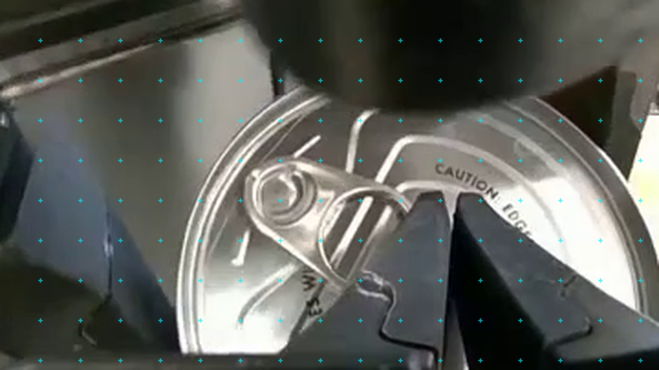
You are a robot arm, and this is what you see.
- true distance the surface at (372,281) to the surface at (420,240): 1.4 cm
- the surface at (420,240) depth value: 8.6 cm
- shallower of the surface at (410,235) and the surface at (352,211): the surface at (410,235)
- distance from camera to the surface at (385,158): 12.8 cm
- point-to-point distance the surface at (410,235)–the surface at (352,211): 4.0 cm
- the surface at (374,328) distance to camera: 6.3 cm
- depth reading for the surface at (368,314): 6.6 cm
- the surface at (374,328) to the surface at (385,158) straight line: 6.8 cm
